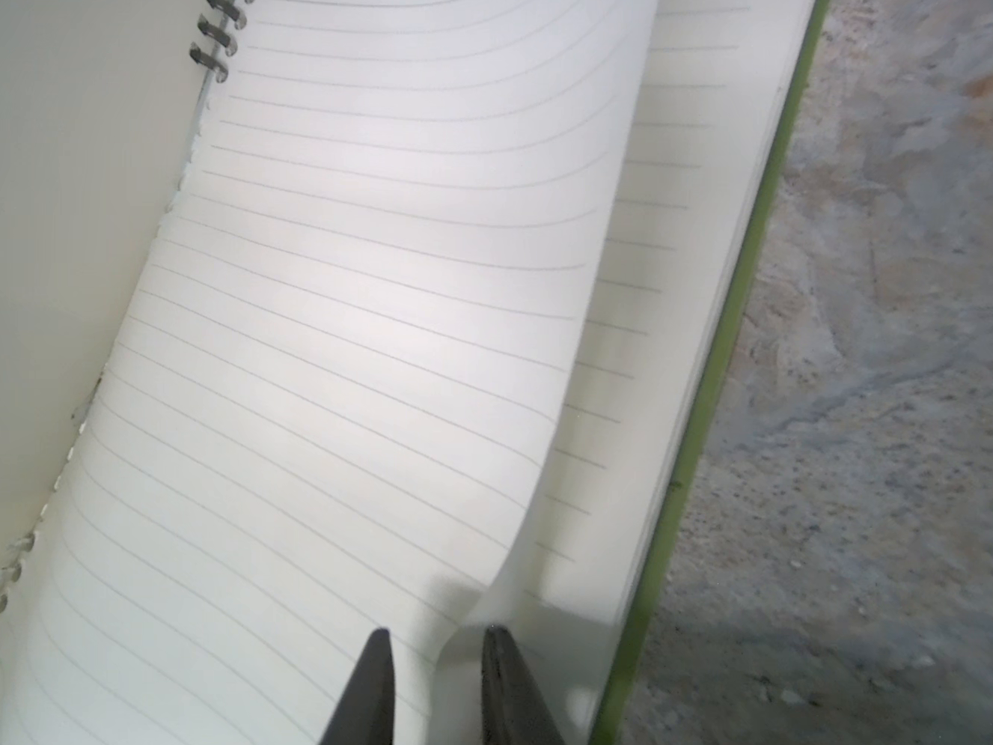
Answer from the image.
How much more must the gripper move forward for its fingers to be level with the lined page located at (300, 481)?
1.6 in.
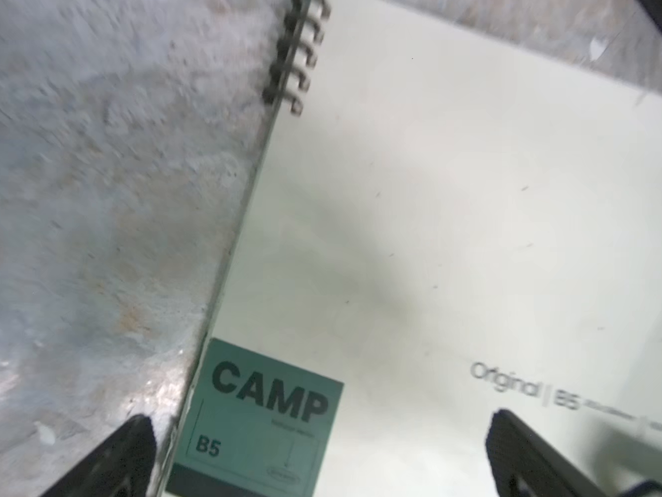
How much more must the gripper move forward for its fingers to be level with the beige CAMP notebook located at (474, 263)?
2.2 in.
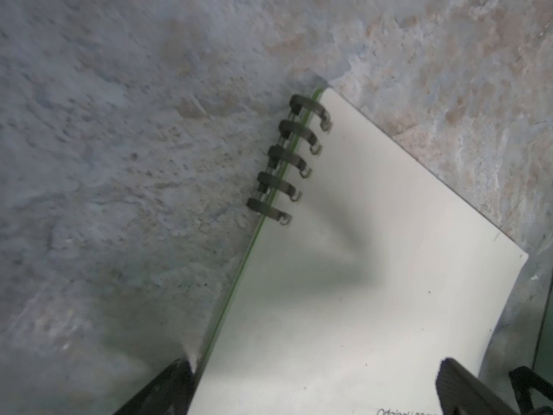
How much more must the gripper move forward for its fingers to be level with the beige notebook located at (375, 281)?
1.7 in.
